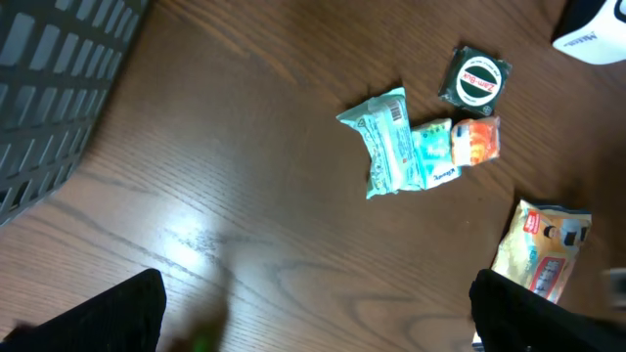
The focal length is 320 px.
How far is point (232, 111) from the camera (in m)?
0.350
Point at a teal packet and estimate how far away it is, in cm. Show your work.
Pixel: (377, 117)
Opposite edges: (369, 99), (387, 193)
Size in the image = √((387 − 369)² + (193 − 99)²) = 96 px
Actual size ≈ 10.8 cm
Depth = focal length × actual size / size in the image = 320 × 10.8 / 96 = 36.0 cm
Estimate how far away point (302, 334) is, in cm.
42.0
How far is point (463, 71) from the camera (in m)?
0.362
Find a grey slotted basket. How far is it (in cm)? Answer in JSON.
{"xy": [66, 37], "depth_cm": 20.0}
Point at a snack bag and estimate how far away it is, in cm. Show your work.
Pixel: (474, 132)
Opposite edges: (475, 120), (477, 163)
Size in the image = √((477 − 475)² + (163 − 120)²) = 43 px
Actual size ≈ 5.0 cm
Depth = focal length × actual size / size in the image = 320 × 5.0 / 43 = 37.2 cm
